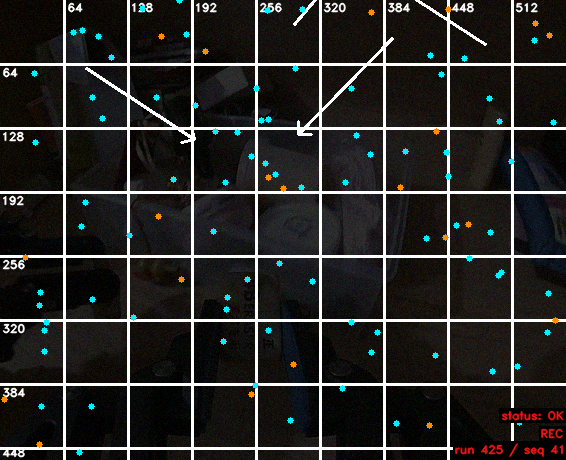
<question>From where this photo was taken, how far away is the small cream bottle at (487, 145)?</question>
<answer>The small cream bottle at (487, 145) sits about 281 millimetres away.</answer>
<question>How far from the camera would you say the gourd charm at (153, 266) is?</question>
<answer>I'd say 219 millimetres.</answer>
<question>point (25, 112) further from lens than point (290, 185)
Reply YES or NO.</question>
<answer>YES</answer>
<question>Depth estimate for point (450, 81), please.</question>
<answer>296 millimetres or so.</answer>
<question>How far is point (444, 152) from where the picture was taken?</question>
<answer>Its depth is about 355 millimetres.</answer>
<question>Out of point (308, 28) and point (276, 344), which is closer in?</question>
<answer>I'd say point (276, 344).</answer>
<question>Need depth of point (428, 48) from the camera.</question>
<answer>I'd say 282 millimetres.</answer>
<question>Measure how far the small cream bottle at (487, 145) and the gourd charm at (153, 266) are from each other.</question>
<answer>Estimated: 359 millimetres.</answer>
